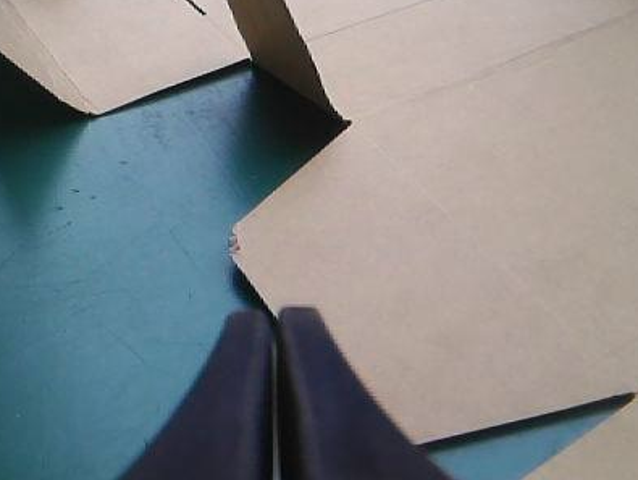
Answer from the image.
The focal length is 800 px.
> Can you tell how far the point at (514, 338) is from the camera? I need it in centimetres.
34.1 centimetres
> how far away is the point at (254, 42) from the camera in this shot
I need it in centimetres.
45.7 centimetres
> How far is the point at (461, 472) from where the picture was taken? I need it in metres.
0.301 metres
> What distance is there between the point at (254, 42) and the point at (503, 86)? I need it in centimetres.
14.6 centimetres
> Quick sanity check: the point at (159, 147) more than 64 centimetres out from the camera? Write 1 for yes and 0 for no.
0
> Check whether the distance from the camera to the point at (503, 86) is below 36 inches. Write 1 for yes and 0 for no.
1
